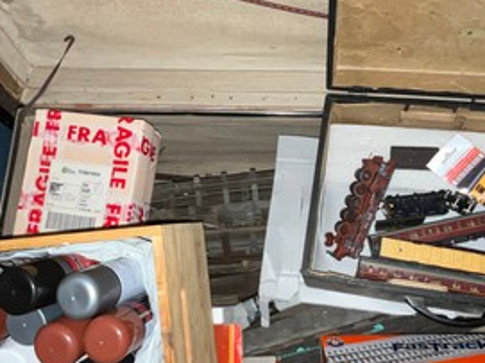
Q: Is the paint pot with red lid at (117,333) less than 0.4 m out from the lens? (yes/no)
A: no
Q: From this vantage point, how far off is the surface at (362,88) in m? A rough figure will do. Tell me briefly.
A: 1.1 m, roughly.
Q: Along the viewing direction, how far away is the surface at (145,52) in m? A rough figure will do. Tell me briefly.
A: Maybe 1.2 m.
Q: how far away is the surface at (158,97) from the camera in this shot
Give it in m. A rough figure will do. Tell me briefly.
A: About 1.2 m from the camera.
